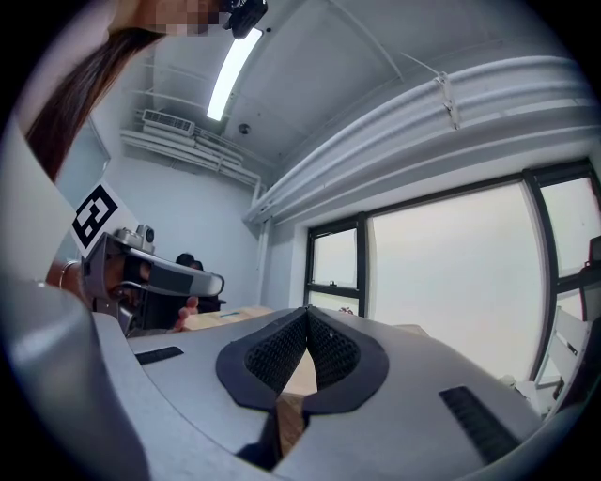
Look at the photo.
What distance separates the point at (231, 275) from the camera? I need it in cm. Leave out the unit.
227.3
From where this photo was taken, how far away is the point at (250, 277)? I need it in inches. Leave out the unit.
97.7
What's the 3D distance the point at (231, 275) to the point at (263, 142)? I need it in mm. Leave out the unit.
2448
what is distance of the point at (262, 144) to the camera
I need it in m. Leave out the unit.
2.266
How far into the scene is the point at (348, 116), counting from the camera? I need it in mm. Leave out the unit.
1498
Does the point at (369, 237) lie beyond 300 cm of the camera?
no
